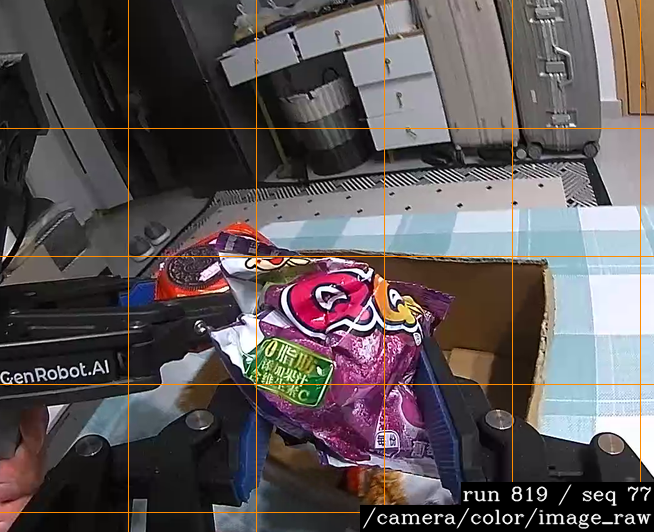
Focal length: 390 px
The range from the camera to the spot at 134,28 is 64.8 in.
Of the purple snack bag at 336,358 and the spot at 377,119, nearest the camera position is the purple snack bag at 336,358.
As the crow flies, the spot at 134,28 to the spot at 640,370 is 94.5 in.
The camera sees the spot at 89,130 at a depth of 95.6 in.
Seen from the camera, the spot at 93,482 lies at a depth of 2.3 in.
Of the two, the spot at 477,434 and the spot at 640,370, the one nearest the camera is the spot at 477,434.
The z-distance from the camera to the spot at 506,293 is 8.7 in.
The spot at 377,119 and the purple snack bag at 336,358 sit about 64.5 in from each other.
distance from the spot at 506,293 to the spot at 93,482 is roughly 9.1 in
